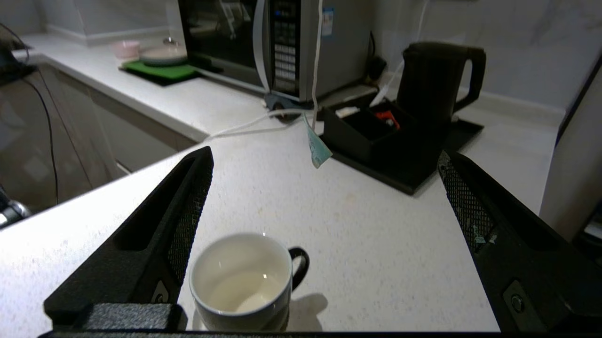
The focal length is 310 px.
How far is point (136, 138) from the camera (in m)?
0.98
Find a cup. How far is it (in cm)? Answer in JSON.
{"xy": [243, 280], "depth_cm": 29.8}
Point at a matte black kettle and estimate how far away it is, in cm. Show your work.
Location: (435, 60)
Endpoints: (434, 125), (446, 44)
Apparent span = √((446 - 434)² + (125 - 44)²) = 82 px
Actual span ≈ 16.2 cm
Depth = focal length × actual span / apparent span = 310 × 16.2 / 82 = 61.2 cm
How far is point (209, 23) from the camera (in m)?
0.82
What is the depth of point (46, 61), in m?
1.16
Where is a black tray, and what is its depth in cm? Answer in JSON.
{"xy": [404, 174], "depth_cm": 54.1}
